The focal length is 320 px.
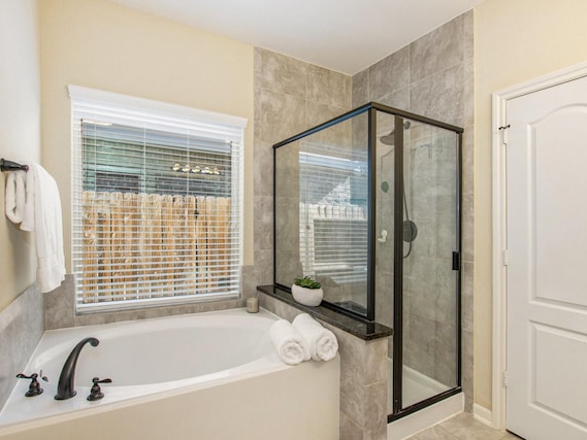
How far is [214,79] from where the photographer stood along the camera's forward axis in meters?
2.50

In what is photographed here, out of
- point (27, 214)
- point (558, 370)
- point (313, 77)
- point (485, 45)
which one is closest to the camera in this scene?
point (27, 214)

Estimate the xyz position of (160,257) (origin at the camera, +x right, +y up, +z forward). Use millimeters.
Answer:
(-955, -267, 2289)

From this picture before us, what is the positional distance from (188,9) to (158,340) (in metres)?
2.26

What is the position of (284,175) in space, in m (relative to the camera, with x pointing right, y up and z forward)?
(-0.08, 0.36, 2.63)

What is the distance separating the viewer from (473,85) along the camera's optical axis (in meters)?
2.18

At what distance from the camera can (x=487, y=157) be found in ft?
6.85

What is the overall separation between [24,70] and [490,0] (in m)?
2.75

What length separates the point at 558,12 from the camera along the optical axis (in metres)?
1.77

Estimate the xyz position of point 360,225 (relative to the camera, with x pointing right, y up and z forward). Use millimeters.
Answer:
(391, -31, 1893)

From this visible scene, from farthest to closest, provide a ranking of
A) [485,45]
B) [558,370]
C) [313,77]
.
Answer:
[313,77] → [485,45] → [558,370]

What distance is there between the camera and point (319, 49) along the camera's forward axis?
2720mm

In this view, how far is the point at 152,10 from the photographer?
2.22 m

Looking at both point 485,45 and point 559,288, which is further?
point 485,45

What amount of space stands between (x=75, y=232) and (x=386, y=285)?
1980 mm

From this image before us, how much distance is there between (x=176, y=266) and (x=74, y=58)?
1521mm

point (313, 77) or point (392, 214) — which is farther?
point (313, 77)

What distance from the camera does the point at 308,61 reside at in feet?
9.56

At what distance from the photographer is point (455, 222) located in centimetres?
223

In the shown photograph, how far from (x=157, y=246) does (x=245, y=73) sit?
5.07ft

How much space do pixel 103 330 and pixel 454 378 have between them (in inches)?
91.9

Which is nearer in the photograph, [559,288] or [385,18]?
[559,288]

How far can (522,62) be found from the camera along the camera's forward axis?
1926 millimetres
